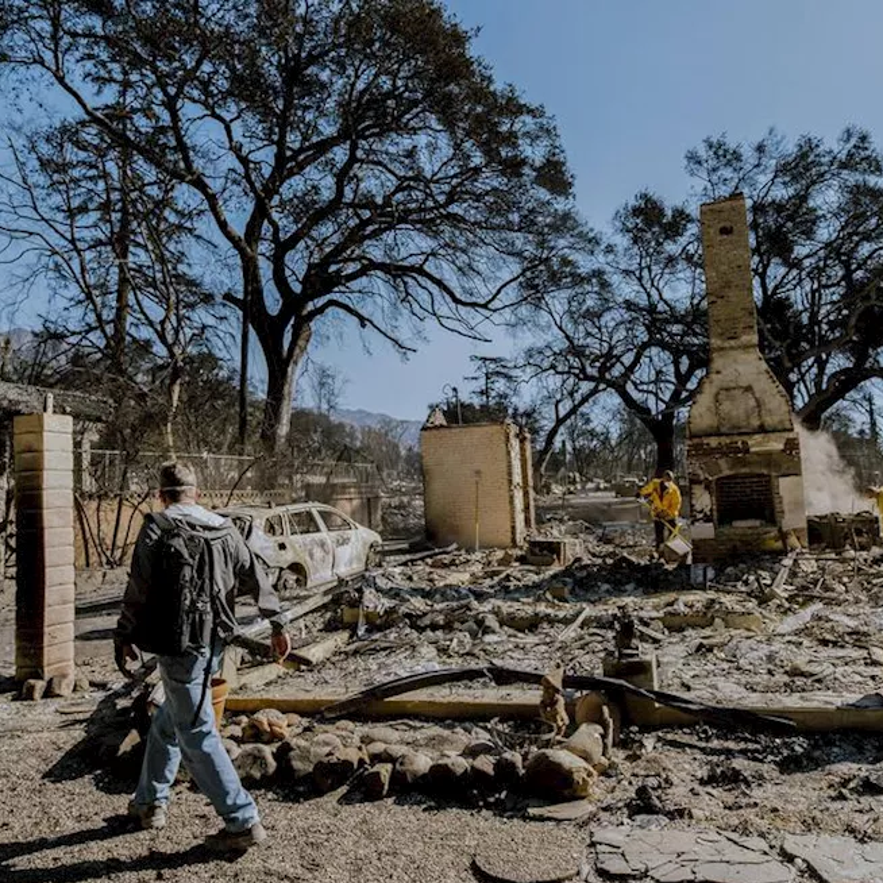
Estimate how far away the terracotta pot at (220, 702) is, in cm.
448.2
